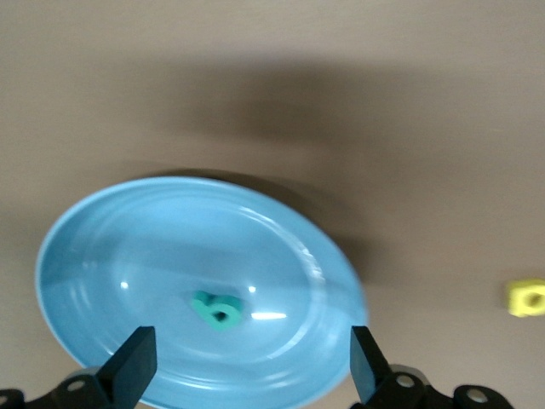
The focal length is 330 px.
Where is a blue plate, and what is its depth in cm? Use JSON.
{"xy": [128, 247], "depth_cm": 20.1}
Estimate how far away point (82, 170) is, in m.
0.18
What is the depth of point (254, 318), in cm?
22.3
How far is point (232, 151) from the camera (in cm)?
17.3
